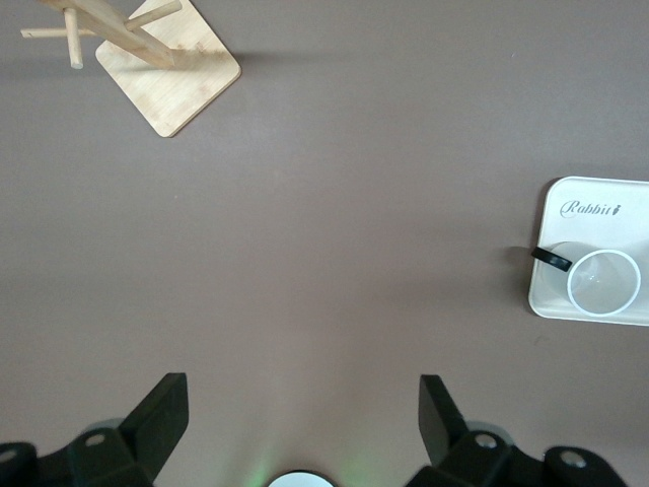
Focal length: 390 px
the tray at (598, 217) distance to camera: 59.5 centimetres
the cup at (605, 285) distance to camera: 58.8 centimetres
point (416, 278) distance to camera: 62.8 centimetres
point (564, 143) distance to camera: 58.0 centimetres
point (504, 137) distance to camera: 58.2 centimetres
point (576, 429) distance to camera: 66.2 centimetres
distance from the tray at (598, 217) to point (504, 137): 19.2 centimetres
point (539, 338) depth (from camera): 63.7 centimetres
